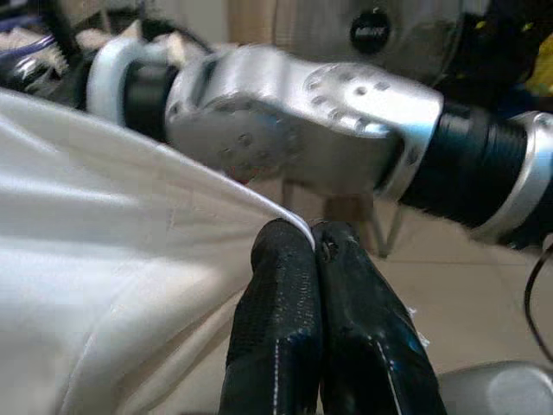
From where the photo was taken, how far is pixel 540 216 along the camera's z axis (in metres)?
0.157

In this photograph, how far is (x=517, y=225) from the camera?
0.533 feet

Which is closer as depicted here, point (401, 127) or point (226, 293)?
point (226, 293)

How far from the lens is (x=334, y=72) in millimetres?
157

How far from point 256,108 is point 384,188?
7.2cm

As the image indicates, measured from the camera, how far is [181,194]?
0.355 feet

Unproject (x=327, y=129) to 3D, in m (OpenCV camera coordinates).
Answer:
(0.020, -0.034, 0.148)

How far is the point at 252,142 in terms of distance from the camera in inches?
6.25

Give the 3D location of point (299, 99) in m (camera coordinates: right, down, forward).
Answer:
(0.008, -0.047, 0.151)

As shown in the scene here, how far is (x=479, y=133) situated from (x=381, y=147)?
0.042m

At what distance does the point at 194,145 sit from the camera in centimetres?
16.6

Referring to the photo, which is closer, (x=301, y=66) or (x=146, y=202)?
(x=146, y=202)

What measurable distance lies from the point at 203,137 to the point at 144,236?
6.5 cm

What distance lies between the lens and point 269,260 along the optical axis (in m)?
0.074

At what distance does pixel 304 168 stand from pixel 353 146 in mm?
28

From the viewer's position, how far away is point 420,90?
160 mm

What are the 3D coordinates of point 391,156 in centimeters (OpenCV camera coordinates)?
(5.0, -2.3, 15.9)

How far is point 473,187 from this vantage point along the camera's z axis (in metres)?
0.157

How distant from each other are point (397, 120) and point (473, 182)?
46 mm

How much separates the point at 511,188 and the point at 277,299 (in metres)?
0.140
